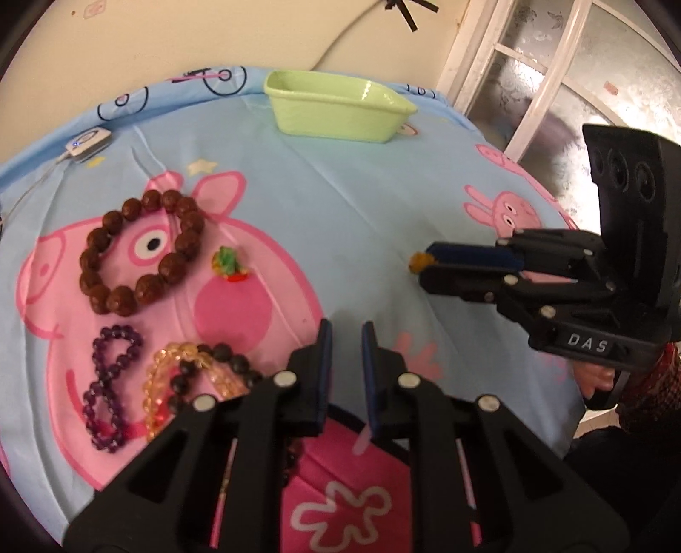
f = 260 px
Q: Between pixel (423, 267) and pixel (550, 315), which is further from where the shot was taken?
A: pixel (423, 267)
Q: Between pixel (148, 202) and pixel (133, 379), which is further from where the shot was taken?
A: pixel (148, 202)
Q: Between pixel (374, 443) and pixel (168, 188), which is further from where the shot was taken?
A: pixel (168, 188)
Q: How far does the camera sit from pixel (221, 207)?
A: 16.5 cm
